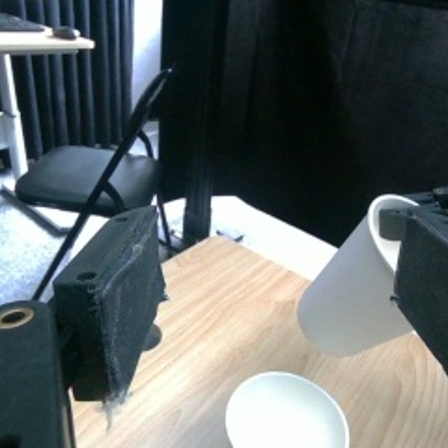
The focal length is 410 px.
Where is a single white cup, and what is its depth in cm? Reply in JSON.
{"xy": [286, 415], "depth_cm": 31.9}
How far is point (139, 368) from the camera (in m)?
0.439
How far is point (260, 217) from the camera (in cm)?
195.6
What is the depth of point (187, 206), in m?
1.664
